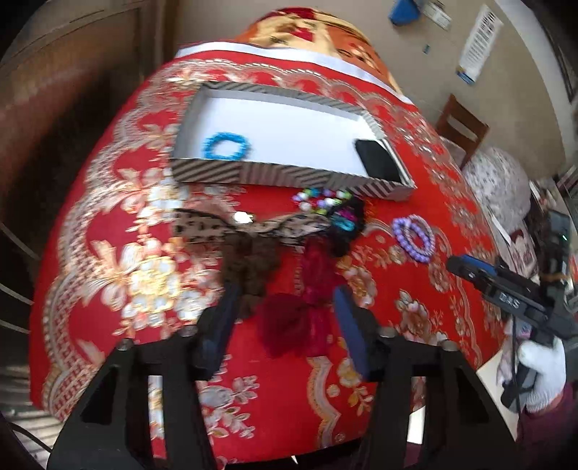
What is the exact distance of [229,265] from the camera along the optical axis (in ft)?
0.558

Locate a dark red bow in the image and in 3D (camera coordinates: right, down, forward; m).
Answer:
[296, 325], at (0.008, 0.068, 0.162)

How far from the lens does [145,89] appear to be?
314 millimetres

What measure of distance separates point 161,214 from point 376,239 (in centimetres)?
25.1

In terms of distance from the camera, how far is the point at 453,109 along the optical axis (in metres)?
0.742

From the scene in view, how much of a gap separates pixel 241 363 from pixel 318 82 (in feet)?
1.822

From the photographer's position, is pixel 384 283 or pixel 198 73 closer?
pixel 384 283

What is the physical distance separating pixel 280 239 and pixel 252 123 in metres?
0.214

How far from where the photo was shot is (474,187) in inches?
41.91

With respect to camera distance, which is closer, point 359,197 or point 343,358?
point 343,358

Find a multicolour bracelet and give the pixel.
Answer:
(318, 199)

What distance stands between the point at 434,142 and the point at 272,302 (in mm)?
668

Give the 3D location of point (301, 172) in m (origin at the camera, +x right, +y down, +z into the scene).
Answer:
(0.017, -0.071, 0.239)

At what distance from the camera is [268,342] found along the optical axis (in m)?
0.145

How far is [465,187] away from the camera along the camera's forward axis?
450 millimetres

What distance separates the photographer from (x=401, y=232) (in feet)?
0.916

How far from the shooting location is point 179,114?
0.295 m

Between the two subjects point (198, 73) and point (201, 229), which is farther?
point (198, 73)

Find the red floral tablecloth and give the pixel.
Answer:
[108, 224]

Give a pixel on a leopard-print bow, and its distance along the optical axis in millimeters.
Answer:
(253, 224), 212 millimeters

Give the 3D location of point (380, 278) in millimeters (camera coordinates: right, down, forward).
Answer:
(107, 48, 235)
